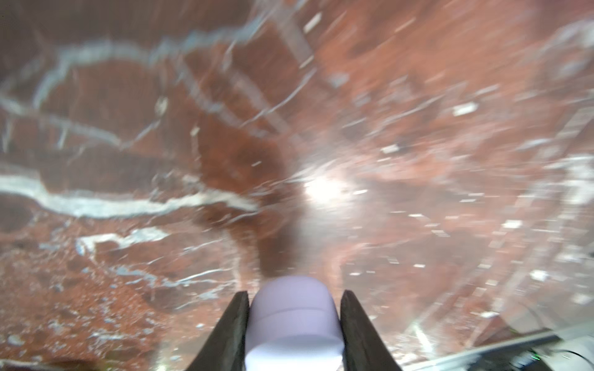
Along the camera's viewing axis, the spot at pixel (157, 230) is 4 inches out.
The range from the camera to the spot at pixel (285, 280) is 3 inches.
The spot at pixel (454, 269) appears at a camera distance of 7 inches.
Ranking the spot at pixel (53, 31) and the spot at pixel (137, 279) by depth, the farther comes out as the spot at pixel (137, 279).
